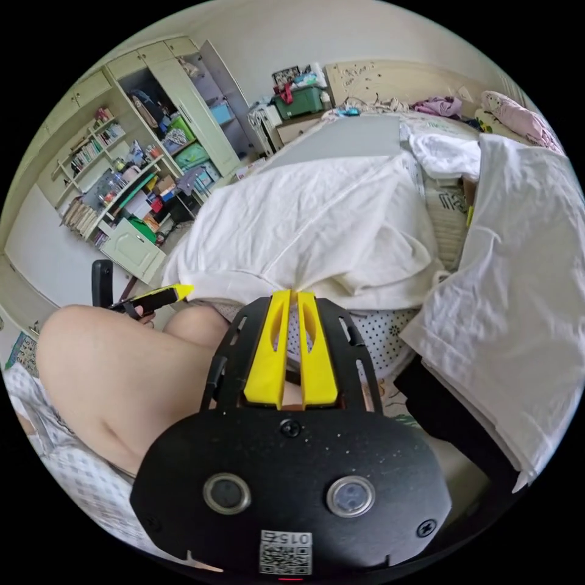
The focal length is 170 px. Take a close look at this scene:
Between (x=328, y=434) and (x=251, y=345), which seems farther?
(x=251, y=345)

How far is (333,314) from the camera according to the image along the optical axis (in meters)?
0.10

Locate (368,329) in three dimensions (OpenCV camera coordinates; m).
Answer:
(0.073, 0.034, 0.156)

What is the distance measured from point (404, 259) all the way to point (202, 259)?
0.31 metres

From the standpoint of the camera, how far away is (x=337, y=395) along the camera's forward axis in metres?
0.06

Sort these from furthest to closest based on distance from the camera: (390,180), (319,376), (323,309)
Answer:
(390,180) → (323,309) → (319,376)

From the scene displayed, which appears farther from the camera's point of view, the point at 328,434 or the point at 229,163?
the point at 229,163

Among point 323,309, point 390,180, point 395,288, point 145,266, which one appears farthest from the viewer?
point 145,266

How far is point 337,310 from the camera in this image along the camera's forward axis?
0.10 meters

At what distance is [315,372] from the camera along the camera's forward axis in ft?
0.22

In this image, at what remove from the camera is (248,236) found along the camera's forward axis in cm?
25.8

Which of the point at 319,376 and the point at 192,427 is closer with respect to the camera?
the point at 192,427

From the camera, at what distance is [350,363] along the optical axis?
0.07m

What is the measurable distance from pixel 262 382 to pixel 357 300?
13.1cm

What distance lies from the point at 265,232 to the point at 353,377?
0.23 m

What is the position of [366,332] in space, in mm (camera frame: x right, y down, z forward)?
(73, 36, 159)

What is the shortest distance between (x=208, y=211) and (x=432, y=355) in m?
0.47

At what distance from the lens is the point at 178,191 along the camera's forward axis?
114.9 centimetres

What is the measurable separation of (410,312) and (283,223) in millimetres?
202

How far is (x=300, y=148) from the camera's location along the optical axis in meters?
0.49

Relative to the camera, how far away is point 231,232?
28.2 cm

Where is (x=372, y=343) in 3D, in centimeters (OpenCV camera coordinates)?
(7.6, 4.6, 15.1)

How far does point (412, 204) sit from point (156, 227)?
2.30 m
